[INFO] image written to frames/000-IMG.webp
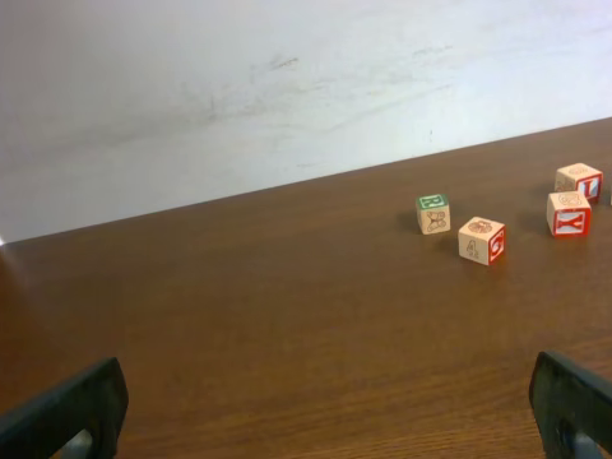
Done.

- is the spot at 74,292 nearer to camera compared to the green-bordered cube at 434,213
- no
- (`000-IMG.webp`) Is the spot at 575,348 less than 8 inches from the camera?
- no
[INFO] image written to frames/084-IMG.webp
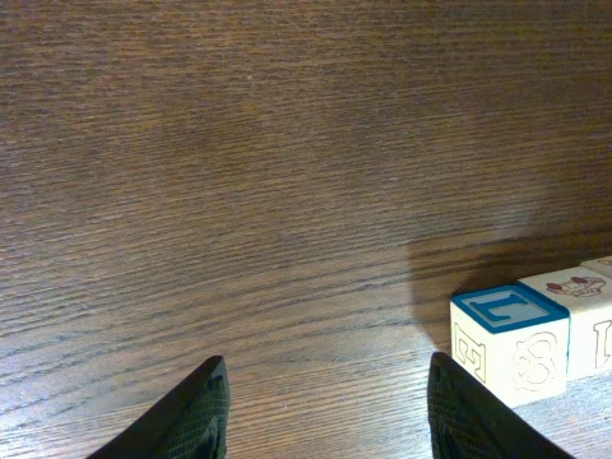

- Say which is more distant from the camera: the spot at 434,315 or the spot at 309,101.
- the spot at 434,315
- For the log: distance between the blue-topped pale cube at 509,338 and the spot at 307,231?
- 3.0 inches
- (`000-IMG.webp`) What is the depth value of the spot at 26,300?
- 20.2 inches
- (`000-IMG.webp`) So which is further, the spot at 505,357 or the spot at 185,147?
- the spot at 185,147
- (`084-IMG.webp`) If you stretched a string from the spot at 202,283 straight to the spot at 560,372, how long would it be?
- 5.1 inches
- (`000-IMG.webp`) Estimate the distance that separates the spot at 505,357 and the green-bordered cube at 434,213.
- 6.9 inches
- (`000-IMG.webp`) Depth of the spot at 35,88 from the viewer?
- 22.4 inches
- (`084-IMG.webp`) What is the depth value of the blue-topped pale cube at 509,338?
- 5.2 inches
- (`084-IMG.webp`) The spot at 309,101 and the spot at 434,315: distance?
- 3.7 inches
